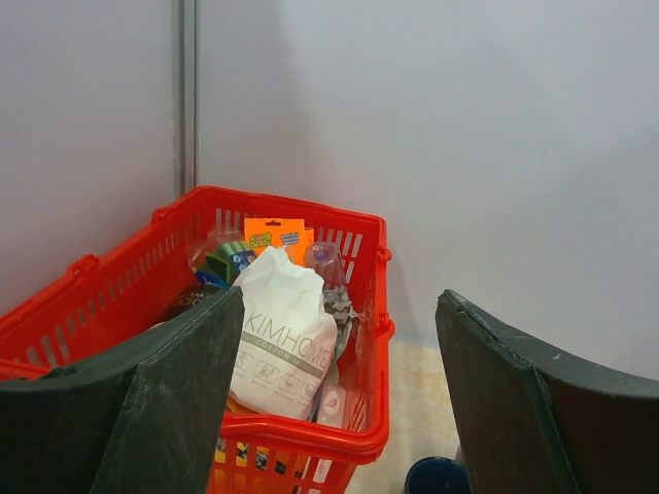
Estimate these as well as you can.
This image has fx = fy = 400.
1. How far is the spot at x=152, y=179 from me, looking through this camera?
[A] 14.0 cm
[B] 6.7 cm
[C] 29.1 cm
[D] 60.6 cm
[D] 60.6 cm
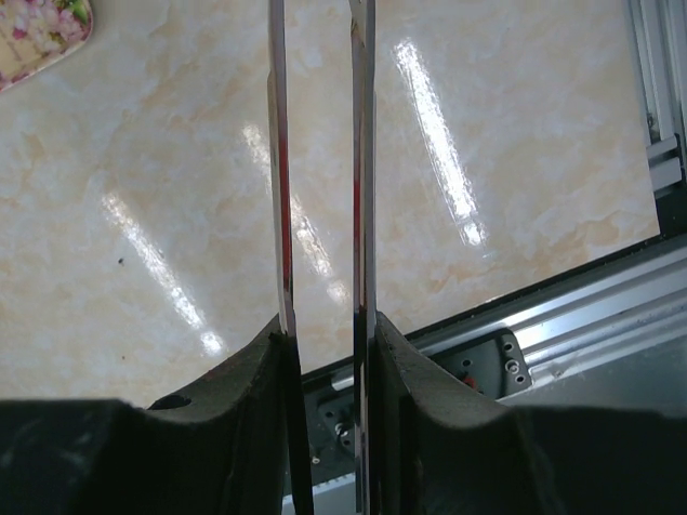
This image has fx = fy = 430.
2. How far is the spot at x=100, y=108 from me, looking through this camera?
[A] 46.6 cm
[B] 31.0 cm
[B] 31.0 cm
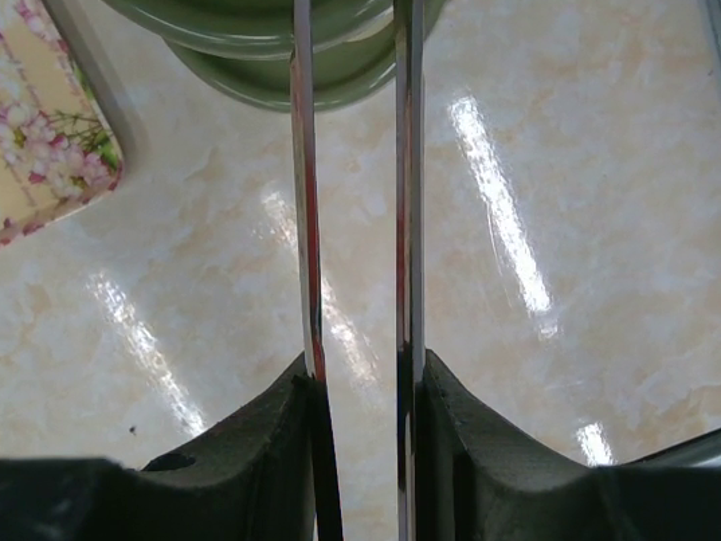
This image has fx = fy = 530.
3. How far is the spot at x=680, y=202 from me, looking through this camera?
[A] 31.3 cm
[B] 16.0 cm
[A] 31.3 cm
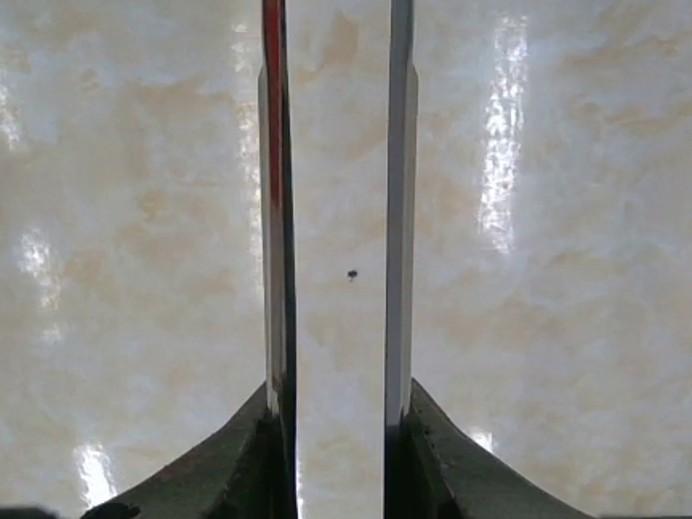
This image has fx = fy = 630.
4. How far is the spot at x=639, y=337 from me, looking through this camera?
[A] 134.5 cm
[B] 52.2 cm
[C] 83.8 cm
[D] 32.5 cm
[D] 32.5 cm
